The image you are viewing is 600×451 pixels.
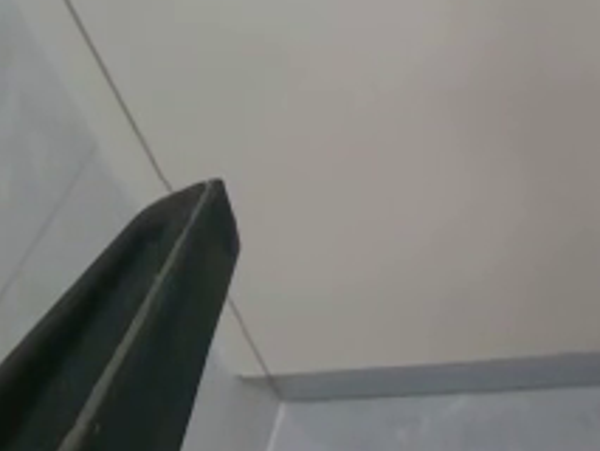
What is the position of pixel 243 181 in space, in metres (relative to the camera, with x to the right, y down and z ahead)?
(-0.040, -0.033, 0.728)

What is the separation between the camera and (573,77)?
60.2 centimetres

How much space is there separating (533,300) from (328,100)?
25.1 centimetres

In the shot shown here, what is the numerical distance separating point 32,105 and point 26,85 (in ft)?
0.045

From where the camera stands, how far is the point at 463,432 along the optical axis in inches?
35.00

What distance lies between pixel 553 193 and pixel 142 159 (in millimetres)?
315

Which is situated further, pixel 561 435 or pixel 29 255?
pixel 561 435

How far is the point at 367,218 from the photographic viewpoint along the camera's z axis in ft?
2.383

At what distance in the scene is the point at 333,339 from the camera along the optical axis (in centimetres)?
83.1

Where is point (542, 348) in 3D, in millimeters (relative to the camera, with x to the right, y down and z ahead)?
(216, 110, 789)

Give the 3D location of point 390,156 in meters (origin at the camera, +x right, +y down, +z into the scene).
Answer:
(0.068, -0.051, 0.682)

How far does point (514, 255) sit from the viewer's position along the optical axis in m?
0.723

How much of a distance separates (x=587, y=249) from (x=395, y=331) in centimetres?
19.5

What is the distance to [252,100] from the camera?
674 millimetres

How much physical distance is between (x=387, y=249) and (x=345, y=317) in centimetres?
9.4

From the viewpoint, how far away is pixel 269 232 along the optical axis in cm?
75.9

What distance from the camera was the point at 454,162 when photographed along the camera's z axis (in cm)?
67.3

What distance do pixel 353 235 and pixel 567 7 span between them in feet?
0.862

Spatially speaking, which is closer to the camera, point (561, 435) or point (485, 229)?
point (485, 229)

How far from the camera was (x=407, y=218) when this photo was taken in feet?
2.356
